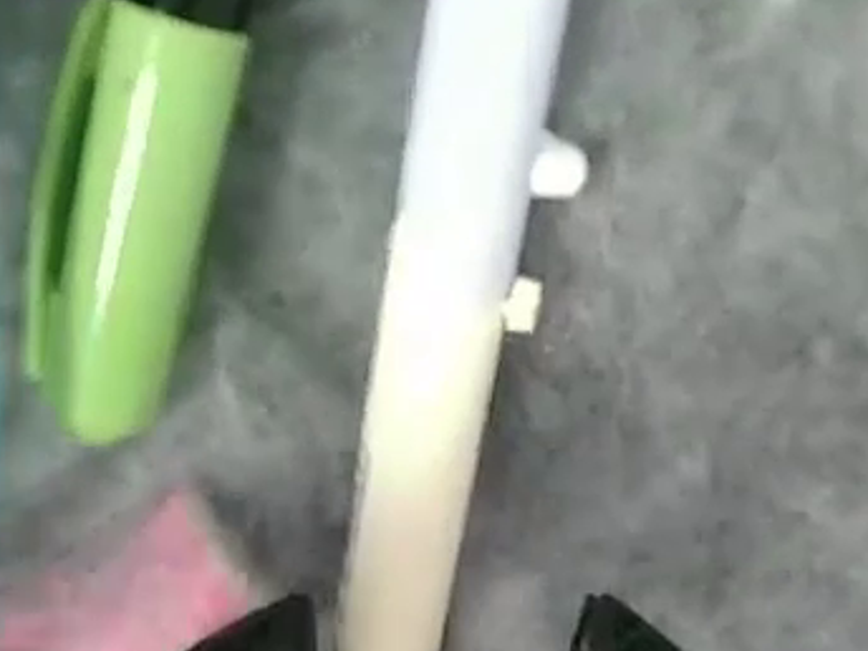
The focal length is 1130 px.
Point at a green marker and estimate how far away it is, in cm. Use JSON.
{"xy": [147, 97], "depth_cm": 9.7}
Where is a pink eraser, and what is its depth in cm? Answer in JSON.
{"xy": [69, 642], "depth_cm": 12.5}
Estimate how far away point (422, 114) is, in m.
0.102
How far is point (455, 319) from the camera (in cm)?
10.7
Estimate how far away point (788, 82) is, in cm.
10.7
